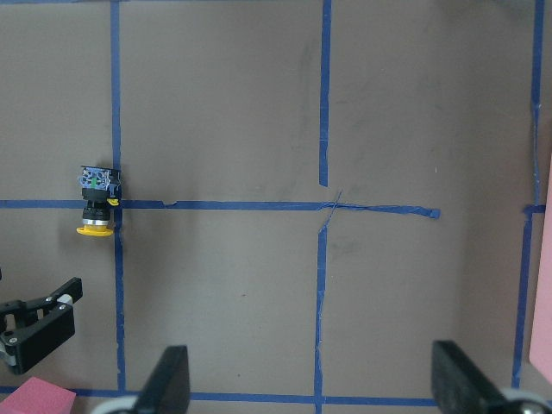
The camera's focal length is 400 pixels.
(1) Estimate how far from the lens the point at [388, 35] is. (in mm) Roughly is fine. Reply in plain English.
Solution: Along the camera's viewing axis, the point at [388, 35] is 443mm out.
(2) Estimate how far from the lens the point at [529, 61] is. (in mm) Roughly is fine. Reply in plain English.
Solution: Along the camera's viewing axis, the point at [529, 61] is 440mm out.
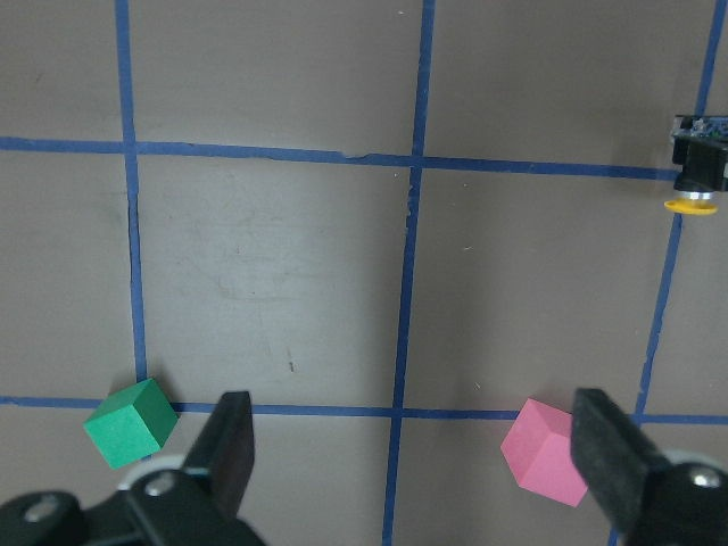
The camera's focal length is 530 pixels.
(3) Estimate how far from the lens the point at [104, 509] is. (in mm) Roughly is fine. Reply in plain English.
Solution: Along the camera's viewing axis, the point at [104, 509] is 102mm out.
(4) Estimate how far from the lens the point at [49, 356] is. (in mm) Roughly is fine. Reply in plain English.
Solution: Along the camera's viewing axis, the point at [49, 356] is 474mm out.
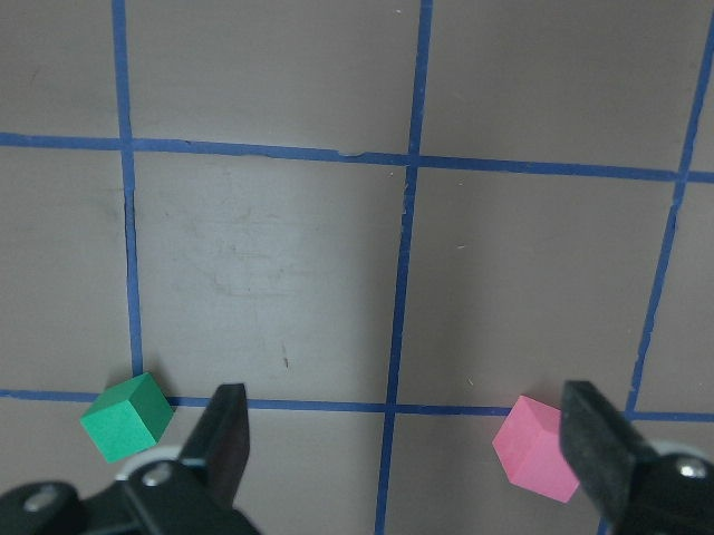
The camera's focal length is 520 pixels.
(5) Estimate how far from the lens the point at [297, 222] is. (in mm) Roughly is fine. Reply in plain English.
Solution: Along the camera's viewing axis, the point at [297, 222] is 451mm out.
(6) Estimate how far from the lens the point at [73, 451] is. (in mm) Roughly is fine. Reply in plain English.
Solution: Along the camera's viewing axis, the point at [73, 451] is 497mm out.
